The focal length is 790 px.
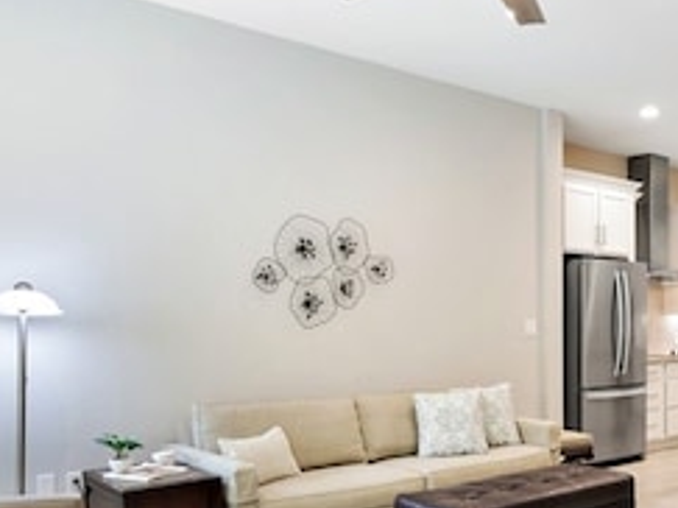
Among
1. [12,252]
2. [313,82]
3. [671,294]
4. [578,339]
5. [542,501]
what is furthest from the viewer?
[671,294]

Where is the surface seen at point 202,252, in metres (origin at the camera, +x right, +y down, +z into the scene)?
(-0.77, 0.02, 4.84)

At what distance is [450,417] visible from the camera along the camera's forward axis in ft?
16.4

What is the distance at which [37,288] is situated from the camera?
4.31 m

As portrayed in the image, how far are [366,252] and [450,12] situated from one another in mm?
1660

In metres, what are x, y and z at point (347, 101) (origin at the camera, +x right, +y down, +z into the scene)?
(0.09, -1.00, 5.55)

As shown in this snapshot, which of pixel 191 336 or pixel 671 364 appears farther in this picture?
pixel 671 364

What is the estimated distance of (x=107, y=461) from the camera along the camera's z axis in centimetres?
442

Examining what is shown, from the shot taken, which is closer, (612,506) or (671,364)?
(612,506)

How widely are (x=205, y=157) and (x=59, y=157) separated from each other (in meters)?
0.81

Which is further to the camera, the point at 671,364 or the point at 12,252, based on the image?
the point at 671,364

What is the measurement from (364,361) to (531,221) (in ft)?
6.93

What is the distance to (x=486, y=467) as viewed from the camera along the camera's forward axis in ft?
15.1

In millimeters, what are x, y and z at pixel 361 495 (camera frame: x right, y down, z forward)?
(131, 1300, 4142)

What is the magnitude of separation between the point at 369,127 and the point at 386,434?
212cm

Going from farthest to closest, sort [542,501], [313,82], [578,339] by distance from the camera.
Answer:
[578,339], [313,82], [542,501]

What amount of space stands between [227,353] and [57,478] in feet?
3.81

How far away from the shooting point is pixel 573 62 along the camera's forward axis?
216 inches

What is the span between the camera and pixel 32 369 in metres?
4.24

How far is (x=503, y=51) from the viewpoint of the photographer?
533 centimetres

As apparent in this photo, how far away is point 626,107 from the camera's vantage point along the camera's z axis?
258 inches

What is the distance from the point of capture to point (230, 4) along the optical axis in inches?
187

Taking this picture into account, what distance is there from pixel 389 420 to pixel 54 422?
6.47 ft
